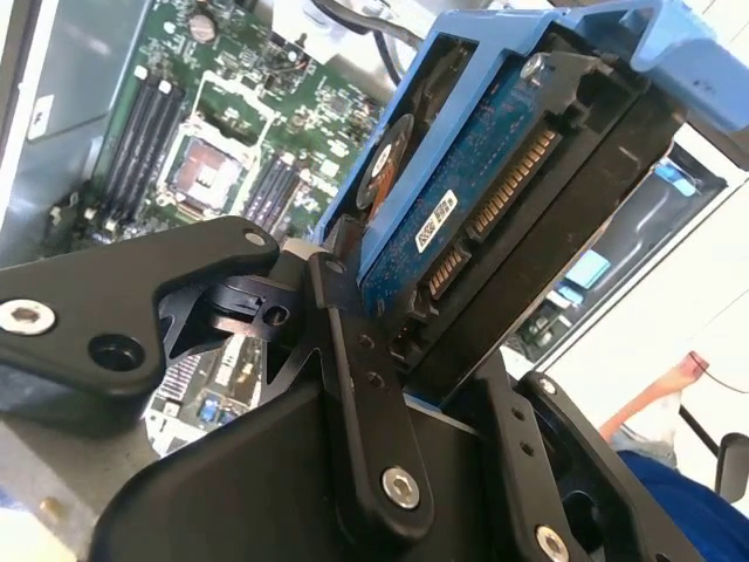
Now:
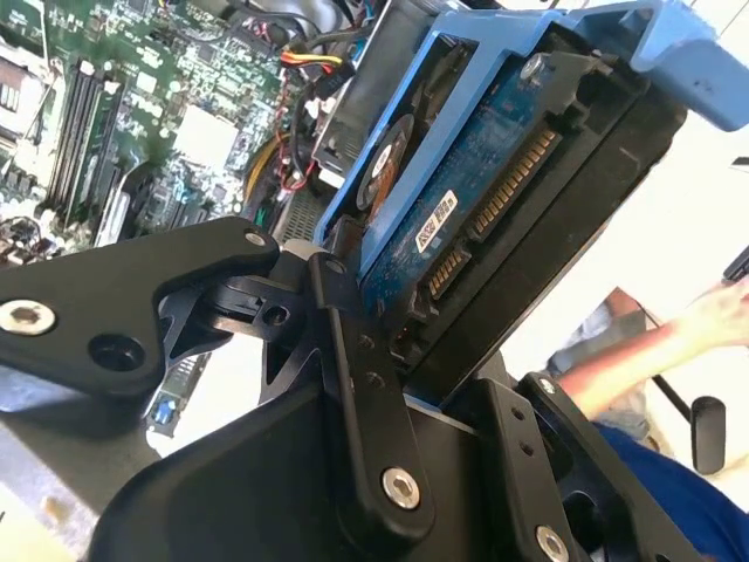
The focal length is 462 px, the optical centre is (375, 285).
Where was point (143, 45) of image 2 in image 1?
[334, 139]
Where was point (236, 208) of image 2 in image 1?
hidden
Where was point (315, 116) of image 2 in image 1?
hidden
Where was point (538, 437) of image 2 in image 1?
on the gripper
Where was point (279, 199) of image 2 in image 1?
hidden
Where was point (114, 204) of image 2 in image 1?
hidden
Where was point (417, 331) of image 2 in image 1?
moved
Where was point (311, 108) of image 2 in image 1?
hidden
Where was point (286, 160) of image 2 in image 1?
hidden
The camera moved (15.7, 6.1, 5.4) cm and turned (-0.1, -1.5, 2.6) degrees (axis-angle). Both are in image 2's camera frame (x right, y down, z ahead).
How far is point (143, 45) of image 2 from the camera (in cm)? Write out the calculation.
In image 1: (334, 139)
Lens distortion: small
With the camera's turn undone = (334, 139) rotated by (0.1, 1.5, -2.6) degrees = (340, 140)
Shift in x = 340 - 143 = 197 px
Pixels from centre = 340 - 375 = -35 px
Depth = (focal length · move right - pixels from centre · move ahead) / shift = (462 · 15.7 - (-35) · 5.4) / 197 = (7253.4 - (-189)) / 197 = 7442.4 / 197 = 37.8 cm
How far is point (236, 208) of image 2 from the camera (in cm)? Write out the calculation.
In image 1: hidden, so can't triangulate
Estimated depth ≈ 44.4 cm
